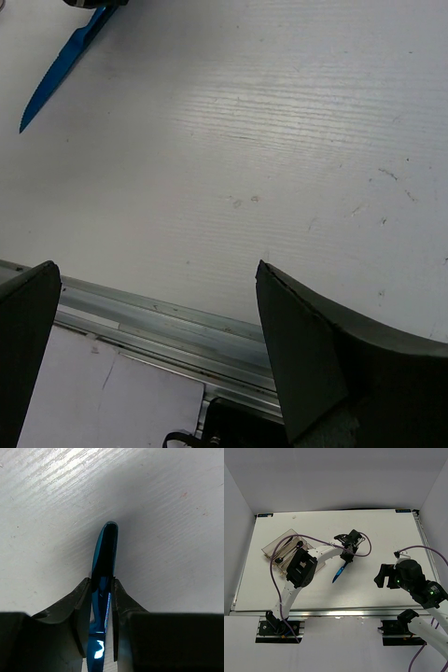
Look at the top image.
The lateral shift required before the jaws line up with the knife at x=61, y=70 is 0.105 metres left.
Along the gripper's pointing direction, the knife at x=61, y=70 lies ahead of the fingertips by 0.264 metres.
